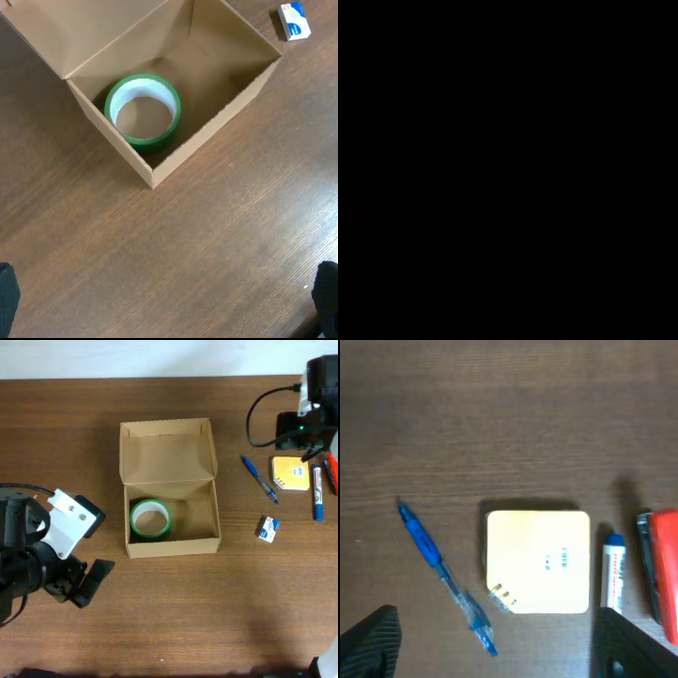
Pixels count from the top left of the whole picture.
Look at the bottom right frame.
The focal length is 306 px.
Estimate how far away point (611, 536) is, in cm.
24.3
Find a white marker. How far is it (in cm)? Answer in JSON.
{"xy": [612, 571], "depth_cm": 23.8}
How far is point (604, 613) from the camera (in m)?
0.087
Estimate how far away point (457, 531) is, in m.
0.253
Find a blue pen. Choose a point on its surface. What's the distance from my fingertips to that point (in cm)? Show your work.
Where the fingertips would meet: at (497, 619), depth ≈ 9.5 cm
Blue pen: at (446, 576), depth ≈ 24.9 cm
Forward = object depth − fingertip depth = 24.9 − 9.5 = 15.4 cm
Right of the fingertips ≈ -4.2 cm
Down from the fingertips ≈ 2.1 cm
Straight-line distance = √(forward² + right² + down²) = √(15.4² + (-4.2)² + 2.1²) = 16.1 cm
